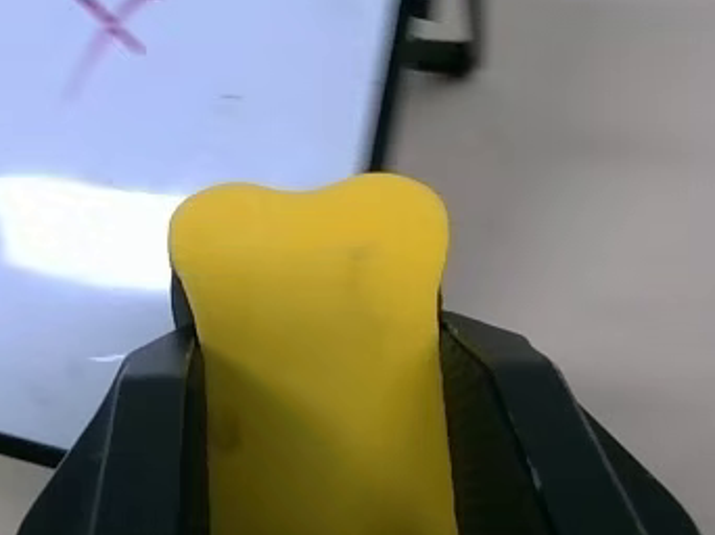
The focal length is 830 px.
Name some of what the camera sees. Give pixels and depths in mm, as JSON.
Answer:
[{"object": "eraser", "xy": [318, 425], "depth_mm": 89}]

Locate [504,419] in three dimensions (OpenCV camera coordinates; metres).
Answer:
(0.013, 0.013, 0.075)

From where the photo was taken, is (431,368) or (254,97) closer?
(431,368)

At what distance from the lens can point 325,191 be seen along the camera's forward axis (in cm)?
9.8

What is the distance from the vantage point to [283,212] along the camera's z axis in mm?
96

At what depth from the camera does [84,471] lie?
0.218 feet

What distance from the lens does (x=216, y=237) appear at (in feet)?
0.308

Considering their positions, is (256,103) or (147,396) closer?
(147,396)

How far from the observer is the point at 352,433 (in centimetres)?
8.9

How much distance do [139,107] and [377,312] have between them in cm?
10.2

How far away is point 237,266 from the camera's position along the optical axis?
93mm

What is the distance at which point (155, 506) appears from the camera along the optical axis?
63mm

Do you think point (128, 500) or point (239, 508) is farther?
point (239, 508)

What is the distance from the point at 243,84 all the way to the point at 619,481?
124mm

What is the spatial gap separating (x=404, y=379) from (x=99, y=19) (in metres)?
0.127

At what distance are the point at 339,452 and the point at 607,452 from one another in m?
0.028

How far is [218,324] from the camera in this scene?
91 millimetres

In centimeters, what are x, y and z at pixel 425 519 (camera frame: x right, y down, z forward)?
(0.7, 2.6, 8.8)
